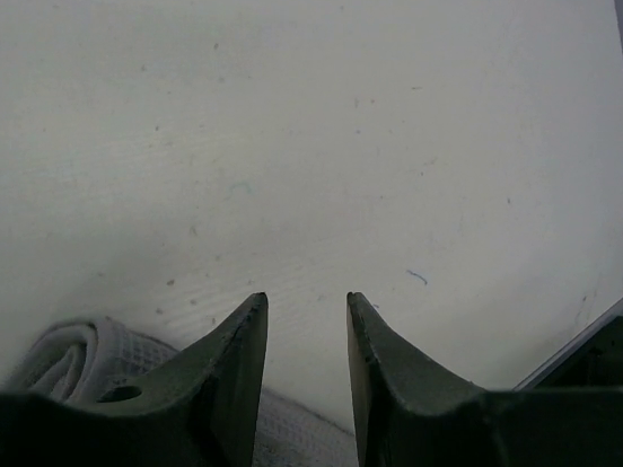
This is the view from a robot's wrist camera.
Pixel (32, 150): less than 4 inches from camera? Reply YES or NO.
NO
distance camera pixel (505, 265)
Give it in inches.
about 15.3 inches
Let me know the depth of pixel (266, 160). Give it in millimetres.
about 264 millimetres
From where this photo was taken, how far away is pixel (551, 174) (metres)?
about 0.435 metres
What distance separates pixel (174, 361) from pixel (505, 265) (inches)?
about 14.1 inches
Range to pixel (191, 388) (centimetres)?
about 7.4 centimetres
